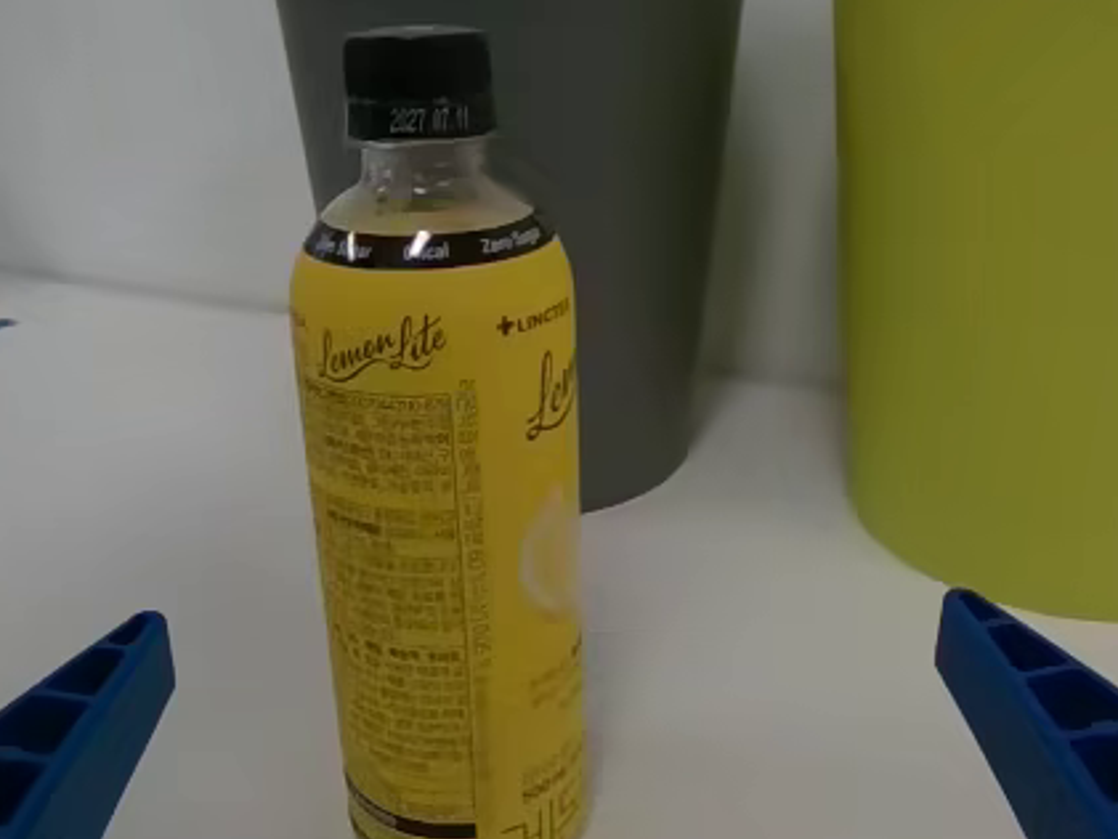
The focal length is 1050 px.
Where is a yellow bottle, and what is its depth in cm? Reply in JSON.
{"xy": [434, 341], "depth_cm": 20.4}
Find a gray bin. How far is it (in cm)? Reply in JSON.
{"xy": [614, 94], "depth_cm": 37.1}
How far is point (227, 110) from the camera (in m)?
0.666
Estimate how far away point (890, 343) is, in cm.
38.0
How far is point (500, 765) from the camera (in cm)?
24.0
